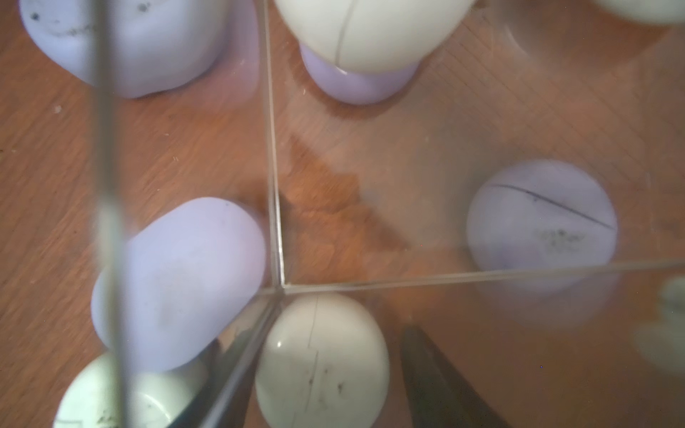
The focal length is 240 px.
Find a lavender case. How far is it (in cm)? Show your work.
Pixel: (541, 225)
Endpoints: (539, 160), (543, 269)
Size in pixels = √((543 - 539)² + (269 - 160)²) = 109 px
Real size ≈ 3.8 cm
Distance = focal length × real size / size in pixels = 240 × 3.8 / 109 = 8.4 cm
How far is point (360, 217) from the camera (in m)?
0.10
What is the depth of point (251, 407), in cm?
9.4
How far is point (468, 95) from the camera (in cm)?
10.6
